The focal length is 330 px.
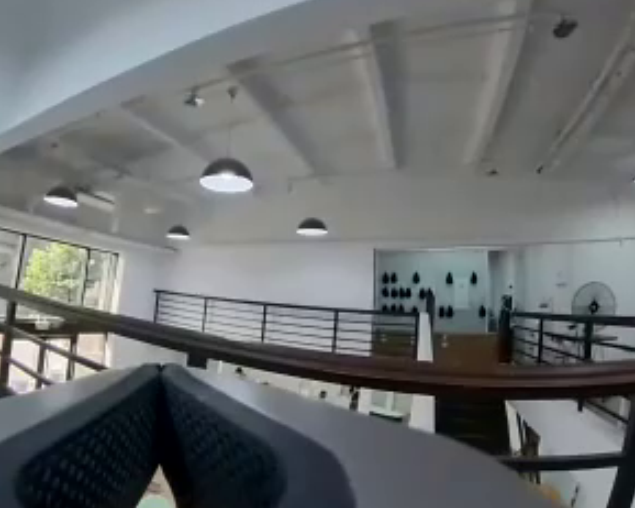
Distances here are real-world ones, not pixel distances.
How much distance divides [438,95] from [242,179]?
2.982 meters

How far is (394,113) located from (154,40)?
159.95 inches

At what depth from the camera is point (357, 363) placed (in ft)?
3.066

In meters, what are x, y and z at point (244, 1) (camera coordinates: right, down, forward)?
(-0.210, -1.021, 1.131)

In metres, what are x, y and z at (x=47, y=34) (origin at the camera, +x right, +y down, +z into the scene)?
(-2.025, -1.825, 1.715)

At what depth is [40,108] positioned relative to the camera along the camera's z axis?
1.474 meters

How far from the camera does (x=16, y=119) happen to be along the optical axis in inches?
61.37

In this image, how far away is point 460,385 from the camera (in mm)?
852

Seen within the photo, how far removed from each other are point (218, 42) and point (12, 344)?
2.005 m

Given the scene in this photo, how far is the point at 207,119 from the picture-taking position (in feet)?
14.479

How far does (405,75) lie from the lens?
3954mm

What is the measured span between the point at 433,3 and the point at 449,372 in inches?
46.43

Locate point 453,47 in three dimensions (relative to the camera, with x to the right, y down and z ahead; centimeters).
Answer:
(163.2, -210.6, 343.1)

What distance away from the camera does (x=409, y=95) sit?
14.252 feet

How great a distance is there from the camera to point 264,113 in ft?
14.029

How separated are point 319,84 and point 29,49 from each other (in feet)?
10.952

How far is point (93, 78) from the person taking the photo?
134.3 cm
